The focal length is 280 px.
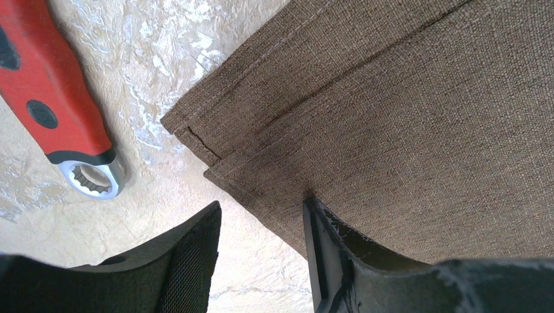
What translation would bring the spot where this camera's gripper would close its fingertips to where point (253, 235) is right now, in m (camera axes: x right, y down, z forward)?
(-0.011, 0.025, 0.035)

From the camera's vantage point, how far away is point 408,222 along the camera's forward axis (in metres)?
0.159

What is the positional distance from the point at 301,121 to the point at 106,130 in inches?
3.95

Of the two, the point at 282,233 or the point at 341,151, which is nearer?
the point at 341,151

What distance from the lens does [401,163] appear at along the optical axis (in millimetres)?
136

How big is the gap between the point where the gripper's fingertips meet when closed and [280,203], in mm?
13

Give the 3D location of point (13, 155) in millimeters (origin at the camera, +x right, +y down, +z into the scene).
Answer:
(-155, -2, 160)

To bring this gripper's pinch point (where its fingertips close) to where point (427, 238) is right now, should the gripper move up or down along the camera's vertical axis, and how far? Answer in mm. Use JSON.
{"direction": "down", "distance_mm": 22}

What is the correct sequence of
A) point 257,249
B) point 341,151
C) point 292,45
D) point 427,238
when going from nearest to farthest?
point 292,45, point 341,151, point 427,238, point 257,249

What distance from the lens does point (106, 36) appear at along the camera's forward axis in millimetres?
115

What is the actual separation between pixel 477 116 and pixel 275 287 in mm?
179

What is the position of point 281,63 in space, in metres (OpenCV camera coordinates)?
(0.000, -0.039, 0.114)

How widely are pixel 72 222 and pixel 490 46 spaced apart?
256 millimetres

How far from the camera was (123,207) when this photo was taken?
17.8 cm

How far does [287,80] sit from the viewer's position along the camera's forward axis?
11.8 centimetres

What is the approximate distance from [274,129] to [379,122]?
0.047 m

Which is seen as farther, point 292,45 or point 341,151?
point 341,151

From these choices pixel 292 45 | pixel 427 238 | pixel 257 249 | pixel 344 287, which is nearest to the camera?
pixel 344 287

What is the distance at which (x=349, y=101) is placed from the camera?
0.120m

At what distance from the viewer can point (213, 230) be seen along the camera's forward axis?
0.400 feet

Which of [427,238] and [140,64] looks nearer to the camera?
[140,64]

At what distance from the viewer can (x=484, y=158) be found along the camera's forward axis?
13.0 cm

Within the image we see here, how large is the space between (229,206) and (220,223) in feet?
0.105

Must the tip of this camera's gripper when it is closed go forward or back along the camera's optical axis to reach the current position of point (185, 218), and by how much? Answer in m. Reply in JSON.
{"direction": "forward", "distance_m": 0.031}

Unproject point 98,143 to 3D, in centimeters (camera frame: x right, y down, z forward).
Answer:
(-8.9, -0.8, 13.5)

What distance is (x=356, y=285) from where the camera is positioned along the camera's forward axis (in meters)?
0.061

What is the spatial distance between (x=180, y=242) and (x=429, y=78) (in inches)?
4.34
